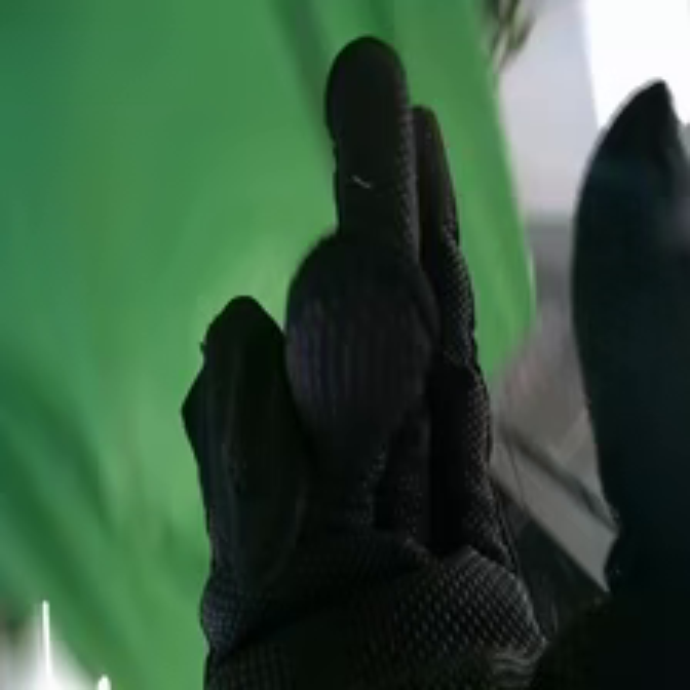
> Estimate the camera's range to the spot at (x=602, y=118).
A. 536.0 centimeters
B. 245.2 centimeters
B
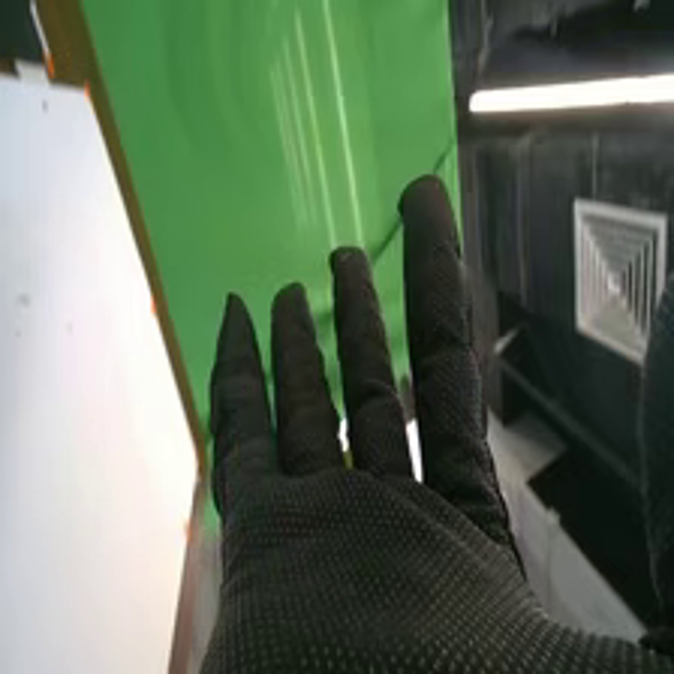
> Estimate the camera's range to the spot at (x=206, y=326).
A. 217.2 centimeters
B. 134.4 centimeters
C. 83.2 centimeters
B
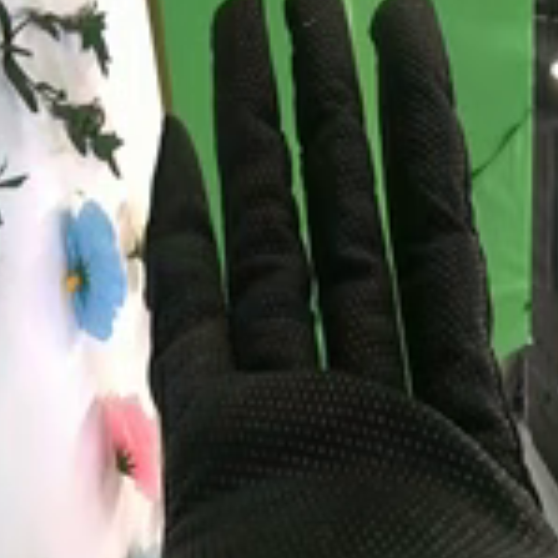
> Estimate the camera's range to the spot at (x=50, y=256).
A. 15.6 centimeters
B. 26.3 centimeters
B
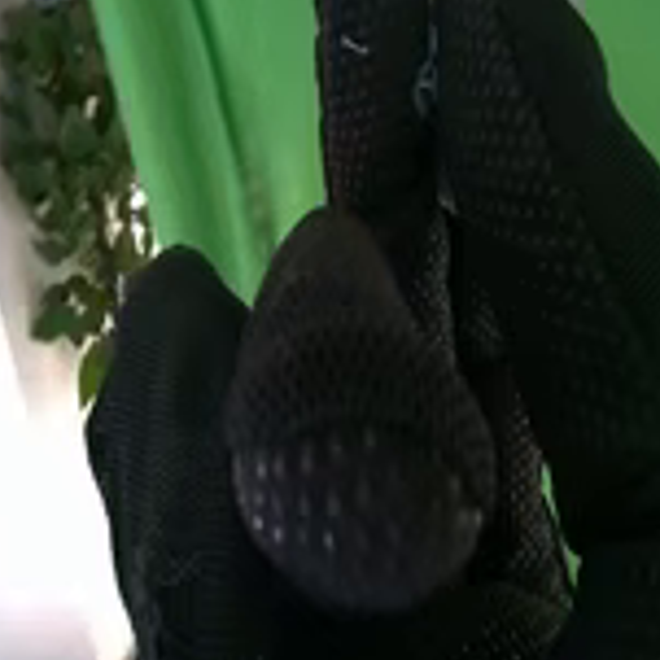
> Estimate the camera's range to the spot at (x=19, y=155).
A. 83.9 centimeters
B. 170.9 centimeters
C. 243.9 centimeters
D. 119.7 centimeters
C
